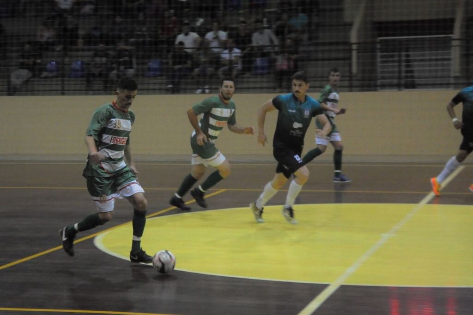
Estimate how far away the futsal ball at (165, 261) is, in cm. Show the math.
Endpoints: (164, 249), (164, 273)
True span: about 22.8 cm
Apparent span = 273 - 249 = 24 px
Focal length: about 680 px
Depth = focal length * true span / apparent span = 680 * 22.8 / 24 = 646.0 cm
